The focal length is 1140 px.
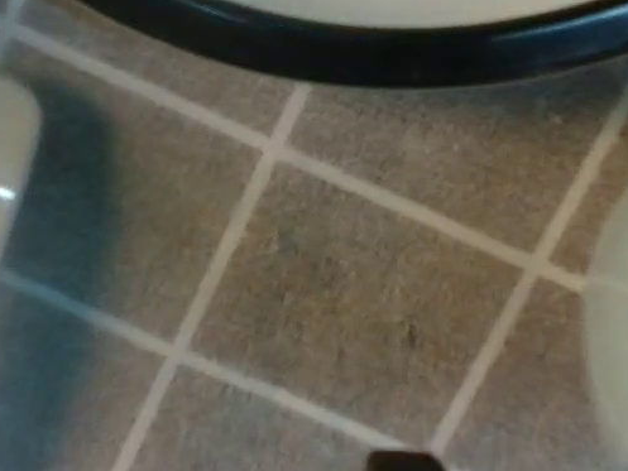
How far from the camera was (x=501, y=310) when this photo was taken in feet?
0.640

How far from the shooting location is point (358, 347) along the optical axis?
196mm

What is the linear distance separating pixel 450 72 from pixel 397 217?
3.5cm

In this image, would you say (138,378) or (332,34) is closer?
(332,34)

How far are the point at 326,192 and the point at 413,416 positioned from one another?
42mm

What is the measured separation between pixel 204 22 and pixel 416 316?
2.55 inches

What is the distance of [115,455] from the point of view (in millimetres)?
198

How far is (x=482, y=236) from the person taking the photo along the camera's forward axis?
192 mm

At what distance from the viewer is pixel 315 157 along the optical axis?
7.40 inches

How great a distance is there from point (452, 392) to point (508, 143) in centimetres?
4.3

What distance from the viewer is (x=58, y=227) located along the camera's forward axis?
18.8 cm

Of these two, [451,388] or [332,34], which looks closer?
[332,34]

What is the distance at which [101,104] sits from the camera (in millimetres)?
184

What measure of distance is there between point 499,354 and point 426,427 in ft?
0.059

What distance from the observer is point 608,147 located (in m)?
0.190

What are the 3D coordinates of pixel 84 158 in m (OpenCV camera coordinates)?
(-0.038, -0.013, 0.186)

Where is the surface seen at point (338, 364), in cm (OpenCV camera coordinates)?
(0.4, 2.2, 19.6)

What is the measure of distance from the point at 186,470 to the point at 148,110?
6.4cm

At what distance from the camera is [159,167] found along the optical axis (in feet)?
0.613

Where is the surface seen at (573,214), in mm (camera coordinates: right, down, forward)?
(42, -4, 192)
